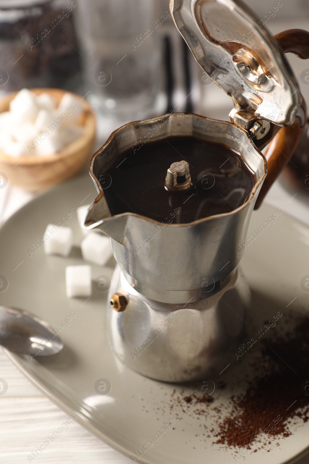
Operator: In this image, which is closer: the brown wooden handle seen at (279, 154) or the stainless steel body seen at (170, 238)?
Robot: the stainless steel body
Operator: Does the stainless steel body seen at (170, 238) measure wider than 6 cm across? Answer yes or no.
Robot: yes
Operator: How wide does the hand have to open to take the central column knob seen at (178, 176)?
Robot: 1.2 cm
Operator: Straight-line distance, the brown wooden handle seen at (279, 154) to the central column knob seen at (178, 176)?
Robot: 7.1 cm
